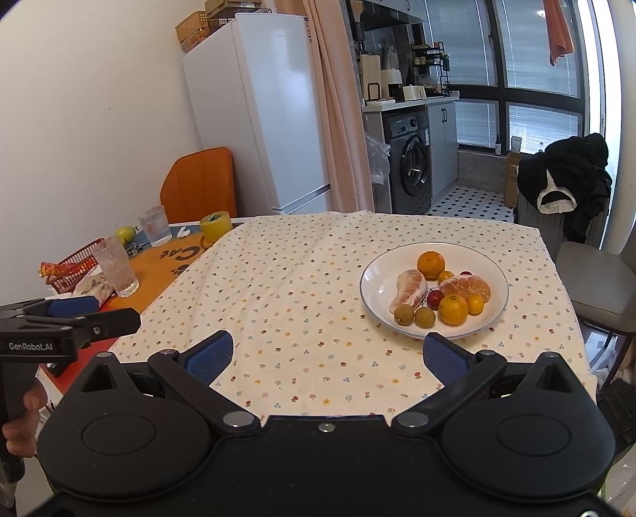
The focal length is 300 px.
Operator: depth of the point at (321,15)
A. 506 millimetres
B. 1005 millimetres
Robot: B. 1005 millimetres
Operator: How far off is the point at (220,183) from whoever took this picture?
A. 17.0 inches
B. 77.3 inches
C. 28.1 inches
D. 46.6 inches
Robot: D. 46.6 inches
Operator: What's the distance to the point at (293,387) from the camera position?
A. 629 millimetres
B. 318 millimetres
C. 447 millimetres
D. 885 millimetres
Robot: B. 318 millimetres
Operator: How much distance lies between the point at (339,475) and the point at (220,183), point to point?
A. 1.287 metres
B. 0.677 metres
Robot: A. 1.287 metres
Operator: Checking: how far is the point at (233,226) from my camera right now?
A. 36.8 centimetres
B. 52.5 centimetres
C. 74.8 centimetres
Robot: C. 74.8 centimetres
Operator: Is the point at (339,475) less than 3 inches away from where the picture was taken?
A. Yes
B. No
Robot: A. Yes
